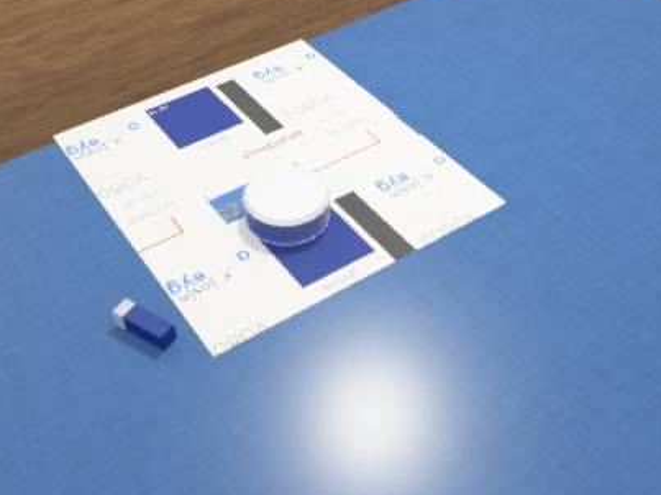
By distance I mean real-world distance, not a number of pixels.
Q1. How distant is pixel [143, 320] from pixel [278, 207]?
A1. 17 cm.

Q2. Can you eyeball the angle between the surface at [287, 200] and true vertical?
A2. 90°.

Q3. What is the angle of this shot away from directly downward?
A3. 44°.

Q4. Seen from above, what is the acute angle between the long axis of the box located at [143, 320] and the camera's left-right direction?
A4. 31°.

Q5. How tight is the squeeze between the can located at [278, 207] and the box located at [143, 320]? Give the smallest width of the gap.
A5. 14 cm.

